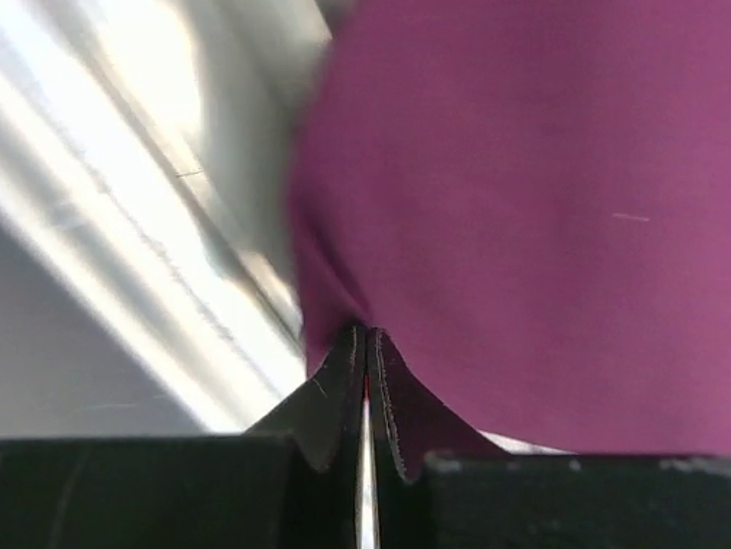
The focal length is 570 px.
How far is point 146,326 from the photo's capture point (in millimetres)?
163

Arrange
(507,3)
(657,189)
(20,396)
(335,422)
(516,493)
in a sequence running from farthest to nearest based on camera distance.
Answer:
1. (20,396)
2. (657,189)
3. (507,3)
4. (335,422)
5. (516,493)

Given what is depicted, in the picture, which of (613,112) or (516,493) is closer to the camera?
(516,493)

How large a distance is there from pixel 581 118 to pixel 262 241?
3.36 inches

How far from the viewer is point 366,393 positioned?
10.7 centimetres

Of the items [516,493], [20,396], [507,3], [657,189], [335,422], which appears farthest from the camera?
[20,396]

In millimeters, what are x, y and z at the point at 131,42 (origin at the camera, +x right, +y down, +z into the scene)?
(-50, -50, 122)

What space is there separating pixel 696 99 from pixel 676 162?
16 mm

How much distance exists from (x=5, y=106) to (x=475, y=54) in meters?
0.11

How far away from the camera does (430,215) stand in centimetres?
15.0

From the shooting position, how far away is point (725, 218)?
151 millimetres

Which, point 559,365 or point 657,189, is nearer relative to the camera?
point 657,189

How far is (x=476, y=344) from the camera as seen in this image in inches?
6.77

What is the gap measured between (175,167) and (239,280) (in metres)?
0.04

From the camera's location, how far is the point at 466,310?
0.544 ft

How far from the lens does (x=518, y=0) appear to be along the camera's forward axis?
0.12 metres

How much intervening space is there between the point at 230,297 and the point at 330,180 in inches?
1.76

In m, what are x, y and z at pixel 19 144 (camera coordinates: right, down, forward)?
(-0.081, -0.030, 0.133)

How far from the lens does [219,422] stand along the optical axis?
0.609ft

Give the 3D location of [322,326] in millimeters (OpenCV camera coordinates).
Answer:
(-12, 15, 164)

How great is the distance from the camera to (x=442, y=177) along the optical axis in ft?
0.47

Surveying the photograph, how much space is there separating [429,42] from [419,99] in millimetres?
13

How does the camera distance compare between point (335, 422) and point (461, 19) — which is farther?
point (461, 19)
